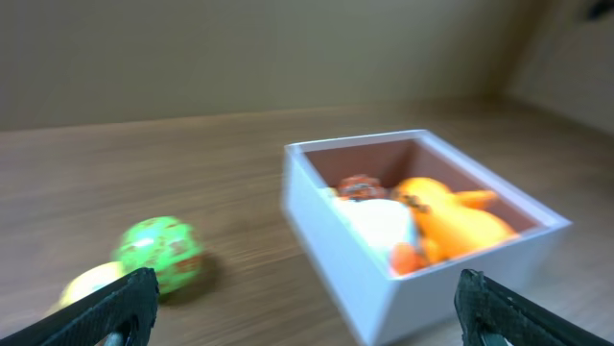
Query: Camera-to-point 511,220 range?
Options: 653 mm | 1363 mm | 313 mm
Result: 313 mm
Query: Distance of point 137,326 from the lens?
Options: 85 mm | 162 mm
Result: 85 mm
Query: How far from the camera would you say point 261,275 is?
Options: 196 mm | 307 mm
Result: 307 mm
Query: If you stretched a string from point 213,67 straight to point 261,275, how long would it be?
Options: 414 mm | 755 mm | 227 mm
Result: 414 mm
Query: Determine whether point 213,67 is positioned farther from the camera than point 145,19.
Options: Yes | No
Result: Yes
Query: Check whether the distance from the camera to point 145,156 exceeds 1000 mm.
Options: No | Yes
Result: No
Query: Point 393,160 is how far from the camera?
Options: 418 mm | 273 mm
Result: 418 mm
